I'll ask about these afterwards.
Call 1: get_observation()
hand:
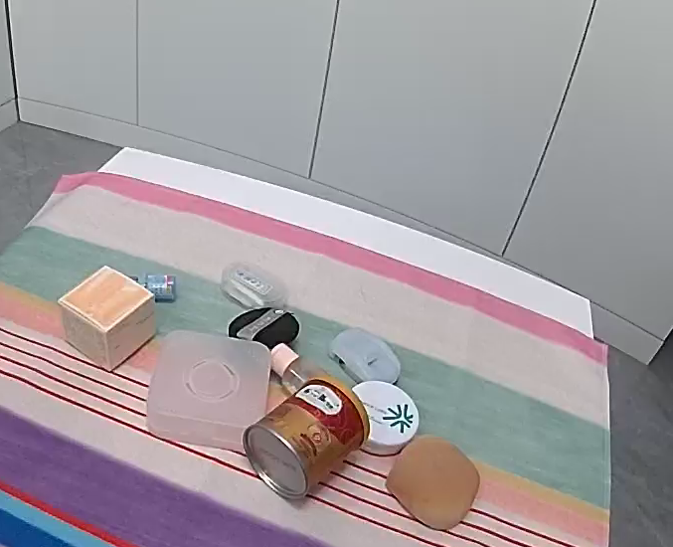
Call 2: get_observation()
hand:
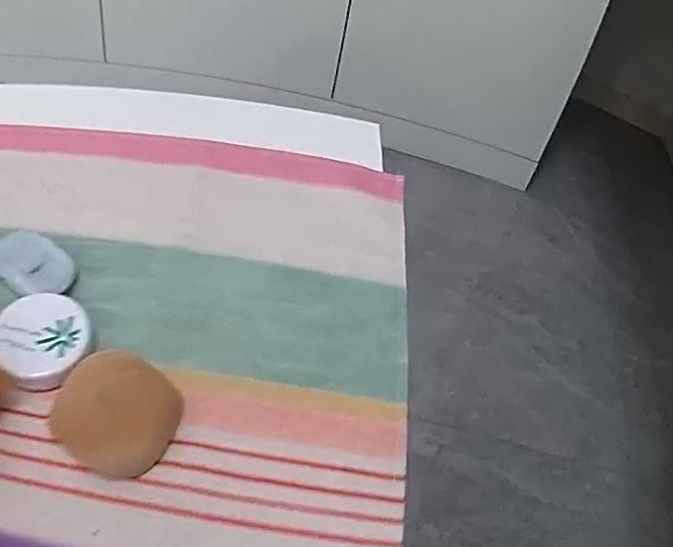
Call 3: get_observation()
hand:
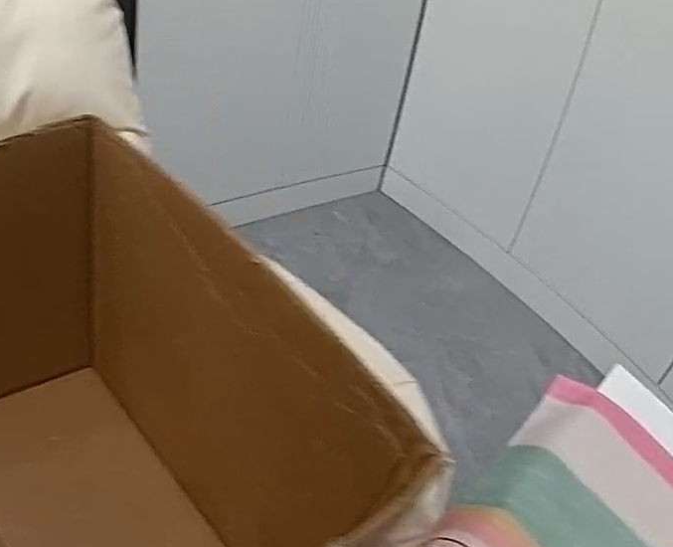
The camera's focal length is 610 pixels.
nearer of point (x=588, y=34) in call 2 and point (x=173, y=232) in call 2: point (x=173, y=232) in call 2
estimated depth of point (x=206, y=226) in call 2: 39cm
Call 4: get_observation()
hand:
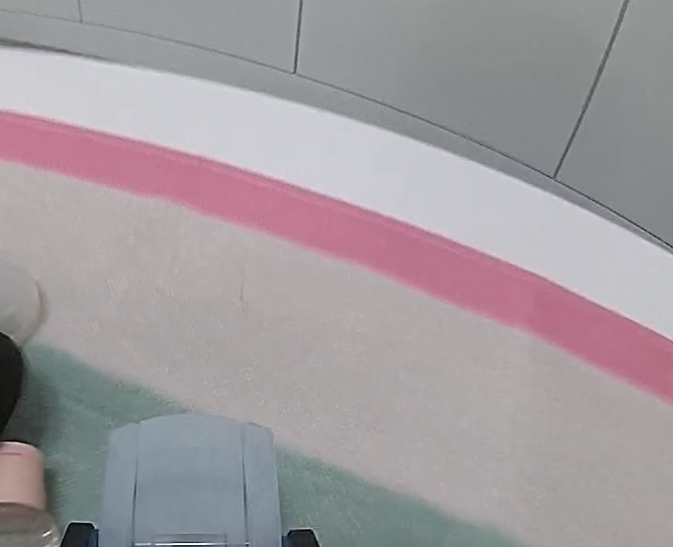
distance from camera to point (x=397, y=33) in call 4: 91cm
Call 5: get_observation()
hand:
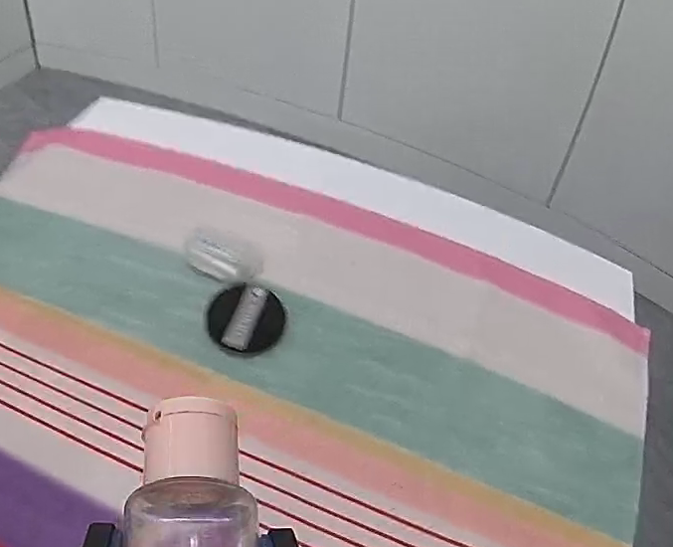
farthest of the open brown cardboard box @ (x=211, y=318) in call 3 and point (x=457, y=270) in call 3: point (x=457, y=270) in call 3
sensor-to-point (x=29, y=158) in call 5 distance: 50cm
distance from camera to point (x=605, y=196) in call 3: 120cm
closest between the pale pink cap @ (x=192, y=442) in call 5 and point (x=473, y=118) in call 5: the pale pink cap @ (x=192, y=442) in call 5
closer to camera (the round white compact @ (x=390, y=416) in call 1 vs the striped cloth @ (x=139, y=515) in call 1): the striped cloth
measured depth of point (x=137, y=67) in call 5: 140cm
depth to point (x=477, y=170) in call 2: 126cm
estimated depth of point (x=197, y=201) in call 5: 48cm
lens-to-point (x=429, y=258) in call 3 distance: 149cm
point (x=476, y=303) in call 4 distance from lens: 23cm
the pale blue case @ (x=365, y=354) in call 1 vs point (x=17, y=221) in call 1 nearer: the pale blue case @ (x=365, y=354) in call 1
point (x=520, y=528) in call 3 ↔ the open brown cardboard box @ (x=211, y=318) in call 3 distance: 26cm
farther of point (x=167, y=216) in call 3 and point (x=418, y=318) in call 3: point (x=418, y=318) in call 3
